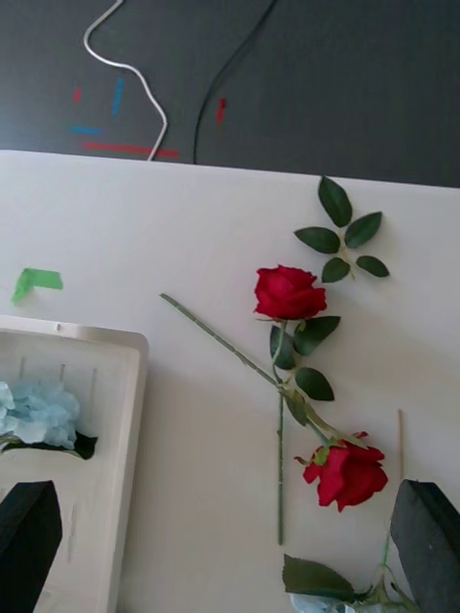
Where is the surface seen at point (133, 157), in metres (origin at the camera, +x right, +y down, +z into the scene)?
(-0.326, -0.518, 1.296)

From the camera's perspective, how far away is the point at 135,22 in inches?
53.49

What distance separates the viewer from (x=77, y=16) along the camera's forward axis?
4.532ft

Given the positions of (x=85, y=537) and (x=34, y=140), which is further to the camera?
(x=34, y=140)

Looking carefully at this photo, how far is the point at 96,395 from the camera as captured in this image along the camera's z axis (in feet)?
1.621

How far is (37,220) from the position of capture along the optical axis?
1.764ft

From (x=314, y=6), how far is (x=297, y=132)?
0.468 metres

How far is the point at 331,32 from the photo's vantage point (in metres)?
1.275

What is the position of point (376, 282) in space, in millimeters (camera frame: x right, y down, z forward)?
(184, -31, 465)

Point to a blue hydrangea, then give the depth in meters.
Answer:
[37,411], 0.430 meters

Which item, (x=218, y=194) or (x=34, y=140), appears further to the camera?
(x=34, y=140)

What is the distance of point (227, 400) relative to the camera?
479mm

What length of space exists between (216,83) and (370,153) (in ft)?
1.916

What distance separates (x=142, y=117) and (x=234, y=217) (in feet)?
3.355

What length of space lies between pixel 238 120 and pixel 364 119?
0.420 meters

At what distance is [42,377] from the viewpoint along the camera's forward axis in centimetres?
50.6

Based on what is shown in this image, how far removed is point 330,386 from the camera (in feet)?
1.498

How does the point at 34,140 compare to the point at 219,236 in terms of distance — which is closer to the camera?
the point at 219,236
